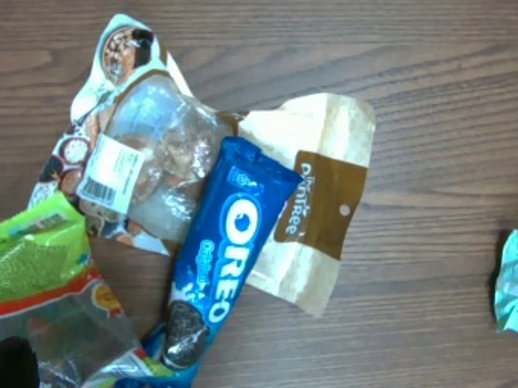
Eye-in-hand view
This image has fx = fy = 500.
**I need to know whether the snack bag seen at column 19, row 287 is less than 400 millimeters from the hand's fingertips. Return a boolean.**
true

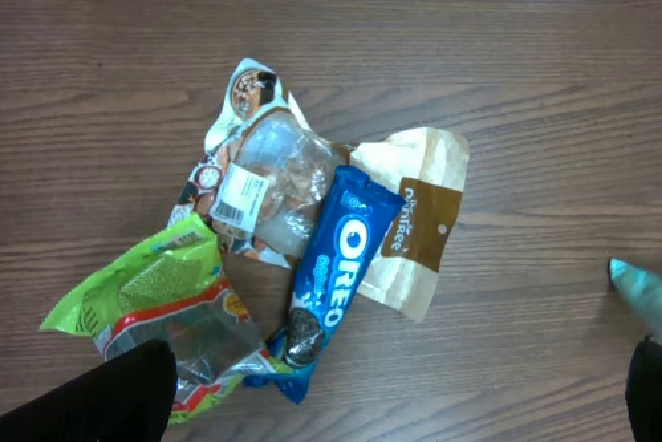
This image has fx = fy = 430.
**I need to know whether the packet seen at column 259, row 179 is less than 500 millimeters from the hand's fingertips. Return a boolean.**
true

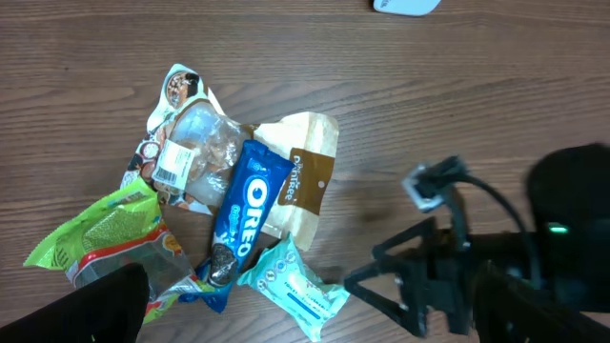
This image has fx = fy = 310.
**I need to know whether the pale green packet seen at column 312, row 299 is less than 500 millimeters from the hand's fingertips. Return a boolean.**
true

